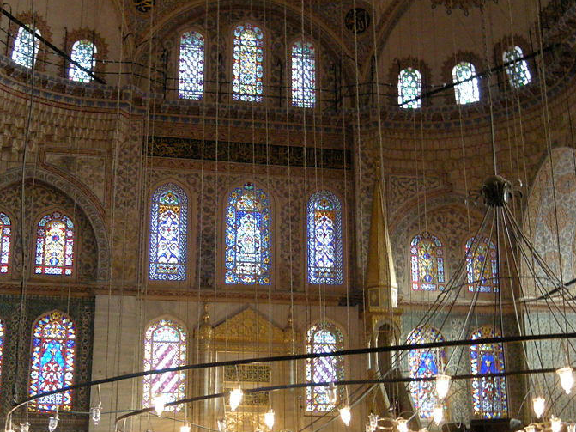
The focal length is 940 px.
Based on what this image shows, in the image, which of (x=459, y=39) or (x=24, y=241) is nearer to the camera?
(x=24, y=241)

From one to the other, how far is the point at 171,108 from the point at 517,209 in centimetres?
672

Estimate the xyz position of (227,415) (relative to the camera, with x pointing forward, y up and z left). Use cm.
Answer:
(1672, -357, 108)

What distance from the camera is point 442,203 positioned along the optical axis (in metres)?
18.2

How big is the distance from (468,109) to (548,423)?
363 inches

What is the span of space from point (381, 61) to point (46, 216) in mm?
7256

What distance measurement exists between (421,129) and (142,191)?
18.0ft

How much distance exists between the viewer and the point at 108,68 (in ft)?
59.4

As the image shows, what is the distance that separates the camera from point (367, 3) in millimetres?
19158

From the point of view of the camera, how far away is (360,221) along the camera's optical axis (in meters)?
17.7

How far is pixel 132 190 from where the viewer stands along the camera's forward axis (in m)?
17.3

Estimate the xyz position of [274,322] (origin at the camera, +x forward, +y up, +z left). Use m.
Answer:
(17.36, -1.97, 0.25)

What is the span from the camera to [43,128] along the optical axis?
17205 mm

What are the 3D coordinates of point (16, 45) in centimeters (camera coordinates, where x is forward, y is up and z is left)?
(1720, 310, 493)

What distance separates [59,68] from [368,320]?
24.5ft

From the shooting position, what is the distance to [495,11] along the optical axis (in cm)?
1842

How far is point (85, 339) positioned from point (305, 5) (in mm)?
8034

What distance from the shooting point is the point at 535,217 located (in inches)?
679

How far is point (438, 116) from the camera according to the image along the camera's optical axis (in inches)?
718
